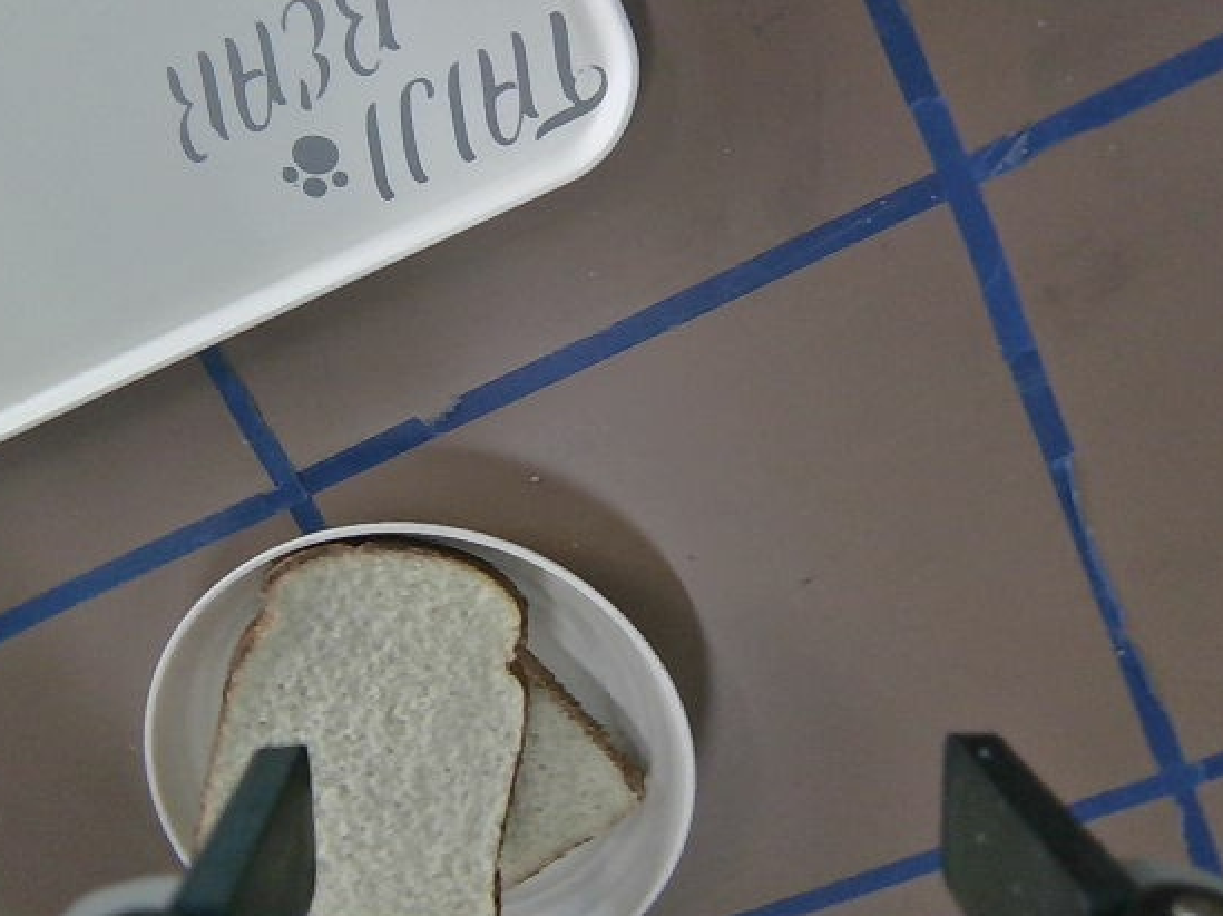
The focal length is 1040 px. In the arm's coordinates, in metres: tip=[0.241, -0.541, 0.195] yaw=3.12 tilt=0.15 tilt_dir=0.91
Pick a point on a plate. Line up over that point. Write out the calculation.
Plate: pixel (611, 879)
Going straight down, the gripper lands at: (631, 424)
Gap right in the image: about -0.008 m
Gap up in the image: about -0.175 m
Image right, in the arm's axes = (cos(yaw), sin(yaw)) = (cos(3.12), sin(3.12)) = (-1.000, 0.022)
Image up, in the arm's axes = (-sin(yaw), cos(yaw)) = (-0.022, -1.000)
Move = gap right * image right + gap up * image up = -0.008 * (-1.000, 0.022) + (-0.175) * (-0.022, -1.000) = (0.012, 0.175) m
Goal = tip + move = (0.241, -0.541) + (0.012, 0.175) = (0.253, -0.366) m
Distance to move = sqrt(0.012^2 + 0.175^2) = 0.175 m
Already lined up (within 0.02 m)? 0.175 >= 0.02, so no
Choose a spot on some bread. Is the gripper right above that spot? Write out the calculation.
Bread: pixel (377, 656)
Going straight down, the gripper lands at: (631, 424)
Gap right in the image: about -0.085 m
Gap up in the image: about -0.074 m
Image right, in the arm's axes = (cos(yaw), sin(yaw)) = (cos(3.12), sin(3.12)) = (-1.000, 0.022)
Image up, in the arm's axes = (-sin(yaw), cos(yaw)) = (-0.022, -1.000)
Move = gap right * image right + gap up * image up = -0.085 * (-1.000, 0.022) + (-0.074) * (-0.022, -1.000) = (0.087, 0.072) m
Goal = tip + move = (0.241, -0.541) + (0.087, 0.072) = (0.328, -0.469) m
Distance to move = sqrt(0.087^2 + 0.072^2) = 0.113 m
Lined up (within 0.02 m)? 0.113 >= 0.02, so no
